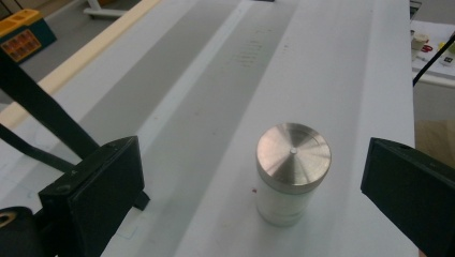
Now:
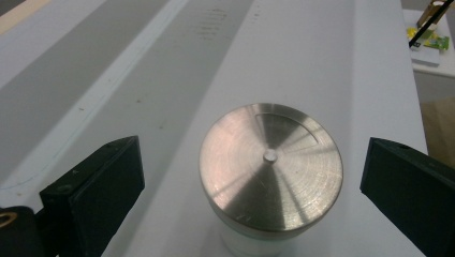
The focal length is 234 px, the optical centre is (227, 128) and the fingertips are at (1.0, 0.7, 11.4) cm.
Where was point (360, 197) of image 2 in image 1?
[360, 197]
